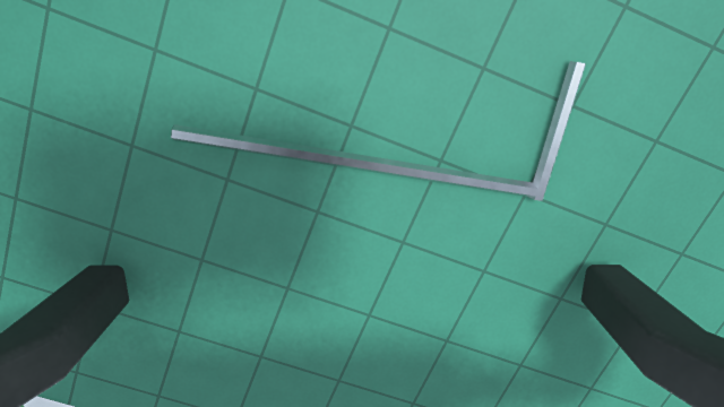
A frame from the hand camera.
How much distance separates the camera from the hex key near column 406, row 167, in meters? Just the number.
0.099
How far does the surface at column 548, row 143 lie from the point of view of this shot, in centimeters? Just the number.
9.9
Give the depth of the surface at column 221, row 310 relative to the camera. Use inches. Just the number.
4.4
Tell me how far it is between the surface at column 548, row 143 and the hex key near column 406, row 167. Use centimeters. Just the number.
2.9
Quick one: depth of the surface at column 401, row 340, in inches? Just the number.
4.6
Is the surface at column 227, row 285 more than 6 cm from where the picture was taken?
Yes.
